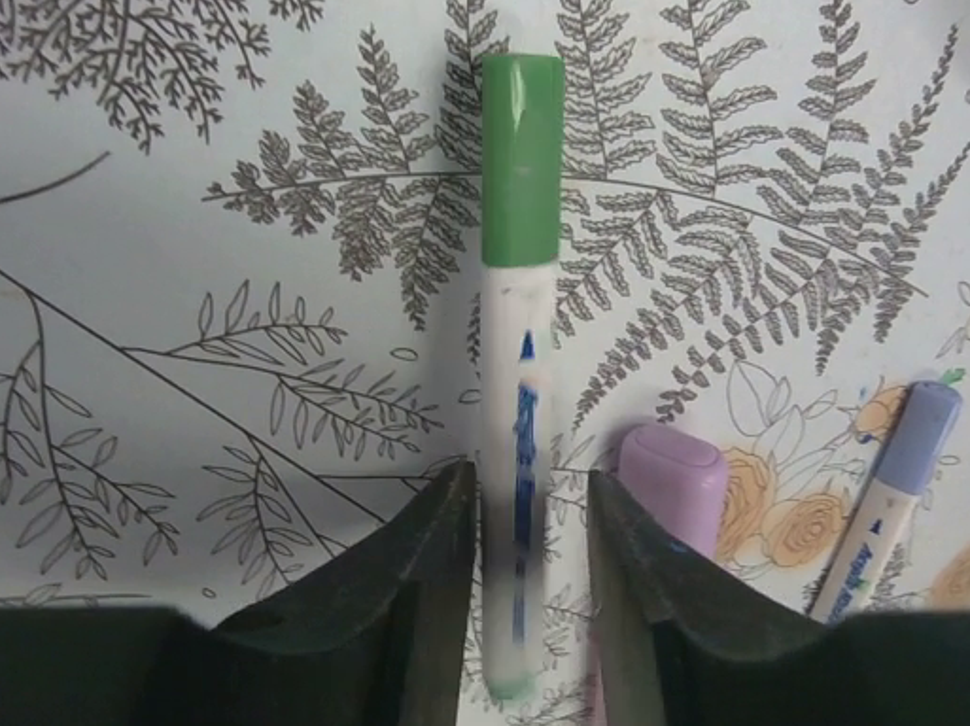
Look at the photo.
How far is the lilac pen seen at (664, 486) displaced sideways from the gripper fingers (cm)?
2.8 centimetres right.
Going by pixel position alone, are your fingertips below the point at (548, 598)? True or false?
False.
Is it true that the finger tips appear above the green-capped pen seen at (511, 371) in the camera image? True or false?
False.
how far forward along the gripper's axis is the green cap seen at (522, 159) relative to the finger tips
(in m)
~0.013 metres.
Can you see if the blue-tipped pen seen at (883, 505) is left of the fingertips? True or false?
False.
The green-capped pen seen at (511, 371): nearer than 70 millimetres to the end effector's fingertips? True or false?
True.
